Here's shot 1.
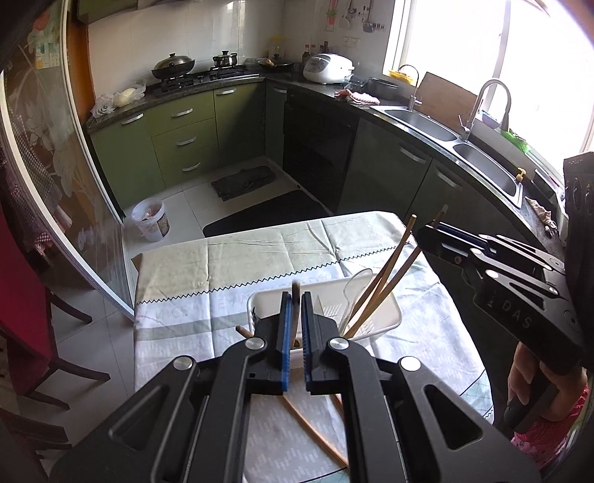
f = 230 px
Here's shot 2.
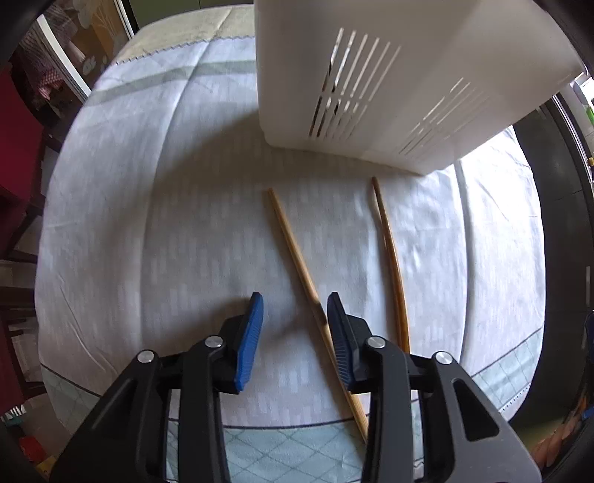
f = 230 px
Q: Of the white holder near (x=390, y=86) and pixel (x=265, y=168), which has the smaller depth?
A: white holder near (x=390, y=86)
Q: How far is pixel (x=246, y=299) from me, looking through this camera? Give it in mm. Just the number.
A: 131
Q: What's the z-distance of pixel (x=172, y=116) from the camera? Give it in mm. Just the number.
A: 144
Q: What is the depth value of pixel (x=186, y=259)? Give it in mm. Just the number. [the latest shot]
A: 130
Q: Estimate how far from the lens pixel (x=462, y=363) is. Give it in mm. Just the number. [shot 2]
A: 137
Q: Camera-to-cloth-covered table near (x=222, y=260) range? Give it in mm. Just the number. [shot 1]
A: 426
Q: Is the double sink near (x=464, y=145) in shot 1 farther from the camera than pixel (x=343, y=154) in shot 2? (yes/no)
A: Yes.
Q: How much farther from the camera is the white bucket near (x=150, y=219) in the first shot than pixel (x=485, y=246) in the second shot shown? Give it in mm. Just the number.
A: 1048
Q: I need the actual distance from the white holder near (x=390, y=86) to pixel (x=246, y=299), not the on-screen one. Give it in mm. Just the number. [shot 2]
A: 135
